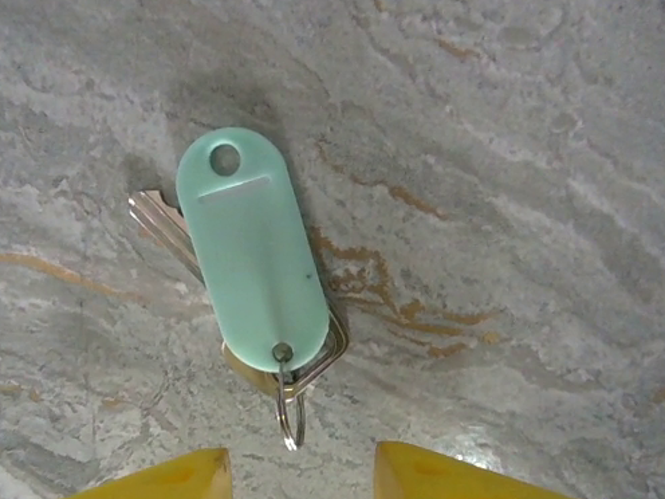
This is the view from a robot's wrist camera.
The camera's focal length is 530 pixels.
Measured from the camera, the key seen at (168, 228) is 10.6 cm away.
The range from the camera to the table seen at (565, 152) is 9.9 cm.
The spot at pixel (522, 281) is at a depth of 10.4 cm.
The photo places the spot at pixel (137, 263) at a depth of 10.7 cm.
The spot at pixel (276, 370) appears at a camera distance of 10.5 cm.
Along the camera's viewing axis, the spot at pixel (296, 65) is 9.9 cm out.
